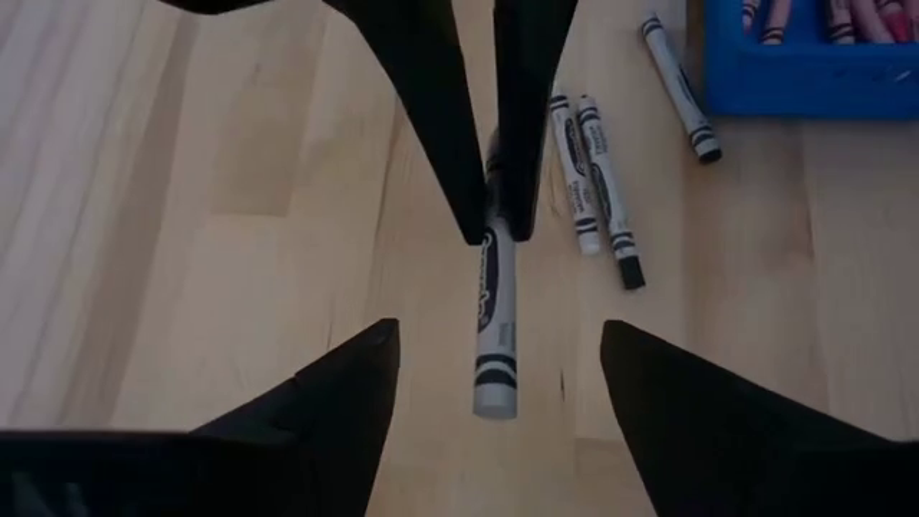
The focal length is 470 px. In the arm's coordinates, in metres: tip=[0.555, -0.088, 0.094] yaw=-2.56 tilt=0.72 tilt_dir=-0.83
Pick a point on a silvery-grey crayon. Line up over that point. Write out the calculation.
Silvery-grey crayon: pixel (494, 338)
Going straight down, the gripper lands at: (506, 344)
Error right in the picture ~ -0.002 m
Error up in the picture ~ -0.001 m
Picture right, in the arm's axes = (cos(yaw), sin(yaw)) = (cos(-2.56), sin(-2.56)) = (-0.836, -0.549)
Picture up, in the arm's axes = (-sin(yaw), cos(yaw)) = (0.549, -0.836)
Move = error right * picture right + error up * picture up = -0.002 * (-0.836, -0.549) + (-0.001) * (0.549, -0.836) = (0.001, 0.002) m
Target = tip + move = (0.555, -0.088) + (0.001, 0.002) = (0.556, -0.086) m
Length of the move = sqrt(0.001**2 + 0.002**2) = 0.002 m
Lined up before the move (within 0.02 m)? 0.002 < 0.02, so yes
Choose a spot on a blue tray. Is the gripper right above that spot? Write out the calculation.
Blue tray: pixel (804, 72)
Going straight down, the gripper lands at: (506, 344)
Error right in the picture ~ 0.105 m
Error up in the picture ~ 0.098 m
Picture right, in the arm's axes = (cos(yaw), sin(yaw)) = (cos(-2.56), sin(-2.56)) = (-0.836, -0.549)
Picture up, in the arm's axes = (-sin(yaw), cos(yaw)) = (0.549, -0.836)
Move = error right * picture right + error up * picture up = 0.105 * (-0.836, -0.549) + 0.098 * (0.549, -0.836) = (-0.034, -0.140) m
Target = tip + move = (0.555, -0.088) + (-0.034, -0.140) = (0.521, -0.228) m
Length of the move = sqrt((-0.034)**2 + (-0.140)**2) = 0.144 m
Lined up (within 0.02 m)? 0.144 >= 0.02, so no
